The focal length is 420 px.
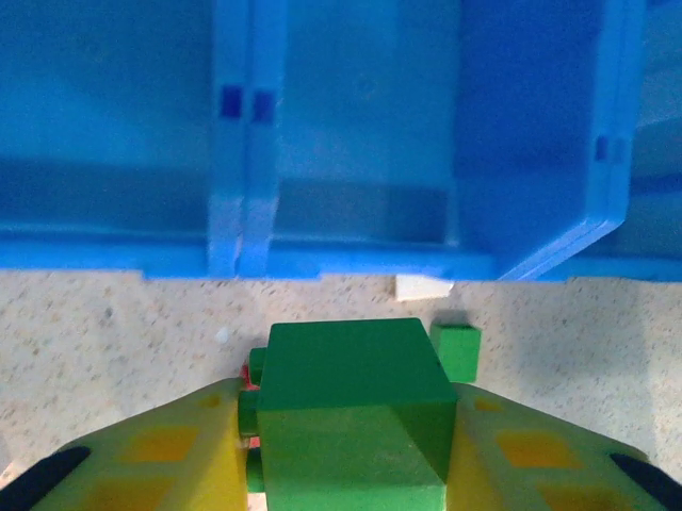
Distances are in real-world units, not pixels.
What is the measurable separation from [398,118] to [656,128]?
190mm

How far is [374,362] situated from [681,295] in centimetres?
38.7

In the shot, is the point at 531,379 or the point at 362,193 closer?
the point at 362,193

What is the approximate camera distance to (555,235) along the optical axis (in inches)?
7.54

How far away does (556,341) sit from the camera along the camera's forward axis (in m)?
0.319

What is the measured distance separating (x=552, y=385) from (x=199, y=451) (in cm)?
32.8

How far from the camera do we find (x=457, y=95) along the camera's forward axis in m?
0.270

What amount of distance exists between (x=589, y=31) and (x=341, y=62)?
13.0 cm

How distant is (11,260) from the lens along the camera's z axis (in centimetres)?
16.9

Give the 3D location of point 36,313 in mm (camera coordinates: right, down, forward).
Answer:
(-164, 32, 221)

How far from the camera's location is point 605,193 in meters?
0.176

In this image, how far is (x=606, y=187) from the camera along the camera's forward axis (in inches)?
6.92

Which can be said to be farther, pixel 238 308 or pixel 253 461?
pixel 238 308

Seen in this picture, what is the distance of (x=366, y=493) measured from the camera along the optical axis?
0.083m

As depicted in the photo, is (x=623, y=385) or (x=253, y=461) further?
(x=623, y=385)

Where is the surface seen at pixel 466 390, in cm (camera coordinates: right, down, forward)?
(2.6, 2.8, 8.5)

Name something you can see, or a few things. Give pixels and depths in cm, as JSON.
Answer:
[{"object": "small green lego", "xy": [457, 351], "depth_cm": 27.7}]

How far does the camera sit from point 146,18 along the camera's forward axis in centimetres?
21.9
